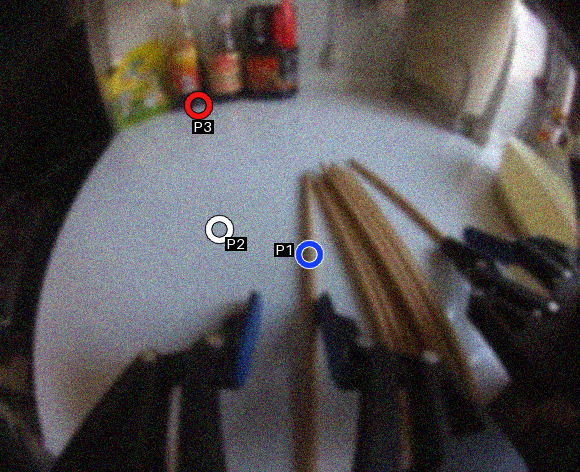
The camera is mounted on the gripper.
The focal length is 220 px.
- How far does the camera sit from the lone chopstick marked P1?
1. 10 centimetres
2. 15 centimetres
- 2. 15 centimetres
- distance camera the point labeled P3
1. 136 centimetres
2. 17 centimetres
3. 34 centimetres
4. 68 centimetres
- 3. 34 centimetres
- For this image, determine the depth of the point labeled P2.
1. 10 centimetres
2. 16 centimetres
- 2. 16 centimetres
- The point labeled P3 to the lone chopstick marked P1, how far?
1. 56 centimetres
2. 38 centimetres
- 2. 38 centimetres
